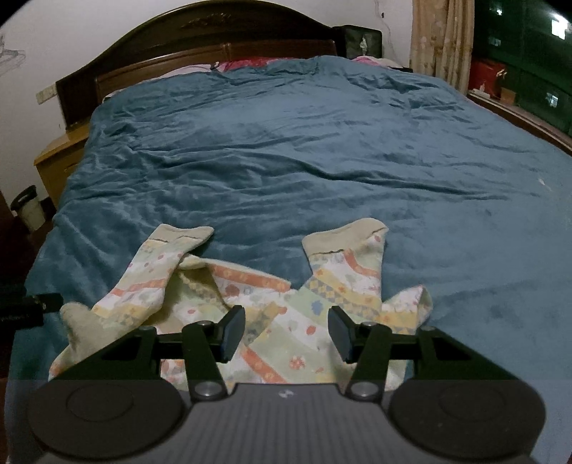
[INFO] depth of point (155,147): 64.3 centimeters.
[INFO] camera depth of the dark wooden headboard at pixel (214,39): 135.7 centimeters.
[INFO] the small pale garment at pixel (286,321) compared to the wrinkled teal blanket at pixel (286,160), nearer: The small pale garment.
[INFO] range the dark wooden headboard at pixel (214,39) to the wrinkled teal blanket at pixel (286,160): 161.7 centimeters.
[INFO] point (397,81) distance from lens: 95.4 centimeters.
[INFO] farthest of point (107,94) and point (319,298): Point (107,94).
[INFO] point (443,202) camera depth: 37.5 centimeters.
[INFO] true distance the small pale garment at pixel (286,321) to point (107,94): 180.0 centimeters.
